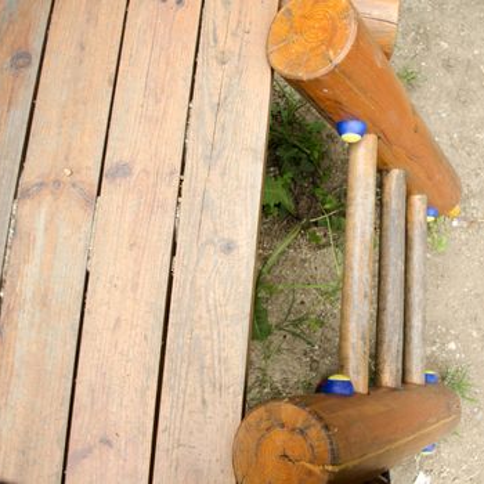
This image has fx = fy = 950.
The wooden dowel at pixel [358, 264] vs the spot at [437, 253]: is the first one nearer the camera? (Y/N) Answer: Y
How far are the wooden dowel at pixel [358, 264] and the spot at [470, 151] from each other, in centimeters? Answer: 73.2
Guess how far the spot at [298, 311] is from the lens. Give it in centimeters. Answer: 216.0
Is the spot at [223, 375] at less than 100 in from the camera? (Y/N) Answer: Y
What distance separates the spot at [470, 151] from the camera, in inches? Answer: 90.0
